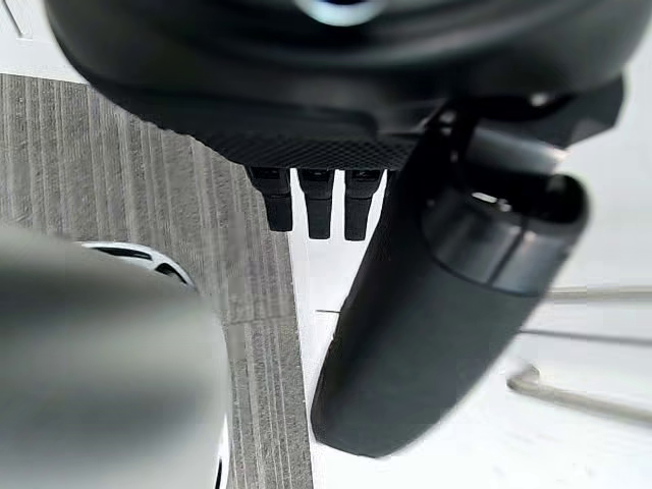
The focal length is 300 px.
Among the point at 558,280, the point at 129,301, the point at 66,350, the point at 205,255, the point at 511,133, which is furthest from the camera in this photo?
the point at 205,255

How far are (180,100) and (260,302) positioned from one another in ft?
1.93

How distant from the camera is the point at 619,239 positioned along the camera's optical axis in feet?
0.56

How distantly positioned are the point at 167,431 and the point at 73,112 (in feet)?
2.04

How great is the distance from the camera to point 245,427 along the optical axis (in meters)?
0.57

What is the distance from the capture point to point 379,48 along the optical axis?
4.0 centimetres

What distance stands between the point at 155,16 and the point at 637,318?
0.23 metres

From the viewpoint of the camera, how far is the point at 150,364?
0.304ft

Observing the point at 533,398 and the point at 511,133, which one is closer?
the point at 511,133

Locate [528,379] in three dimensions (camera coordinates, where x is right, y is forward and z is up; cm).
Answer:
(13.4, 22.1, -8.6)

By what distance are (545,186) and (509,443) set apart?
0.26 metres

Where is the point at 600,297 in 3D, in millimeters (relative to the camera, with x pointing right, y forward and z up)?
(151, 179, -22)

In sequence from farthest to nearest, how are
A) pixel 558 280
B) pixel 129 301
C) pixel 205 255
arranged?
1. pixel 205 255
2. pixel 558 280
3. pixel 129 301

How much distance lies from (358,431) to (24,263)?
9.3 cm

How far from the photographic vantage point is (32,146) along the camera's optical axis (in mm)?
459

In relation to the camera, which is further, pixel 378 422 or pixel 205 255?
pixel 205 255

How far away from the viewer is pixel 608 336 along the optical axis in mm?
178

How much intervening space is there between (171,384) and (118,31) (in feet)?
0.32

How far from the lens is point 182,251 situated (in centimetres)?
54.9

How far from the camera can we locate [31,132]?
459mm

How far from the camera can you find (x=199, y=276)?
559 mm

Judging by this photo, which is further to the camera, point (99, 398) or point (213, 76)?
point (99, 398)

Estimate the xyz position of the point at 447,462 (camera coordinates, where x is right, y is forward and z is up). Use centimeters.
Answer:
(10.2, 29.4, -19.4)
